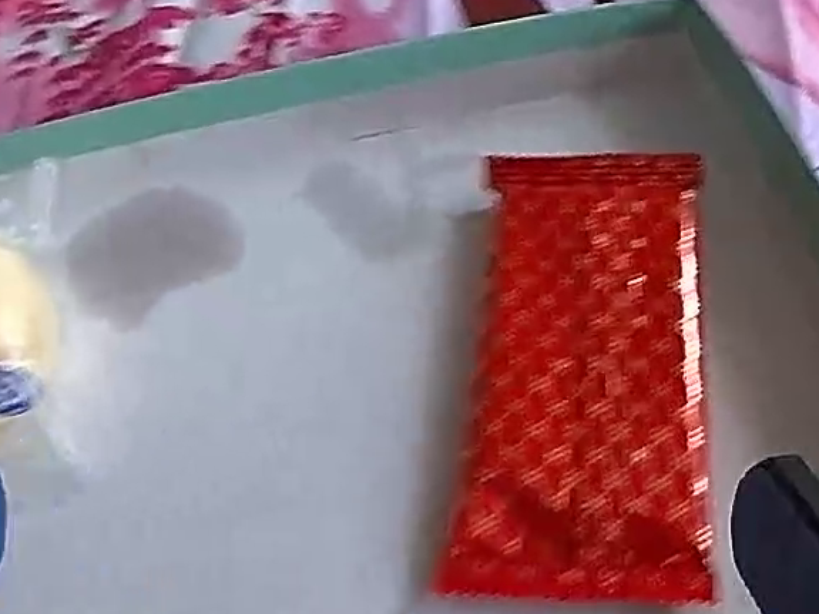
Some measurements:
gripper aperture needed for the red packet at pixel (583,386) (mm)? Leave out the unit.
55
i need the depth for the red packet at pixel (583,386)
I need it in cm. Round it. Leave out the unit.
19
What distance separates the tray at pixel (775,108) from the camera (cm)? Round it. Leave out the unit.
21
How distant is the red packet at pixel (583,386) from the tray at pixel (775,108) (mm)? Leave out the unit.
91
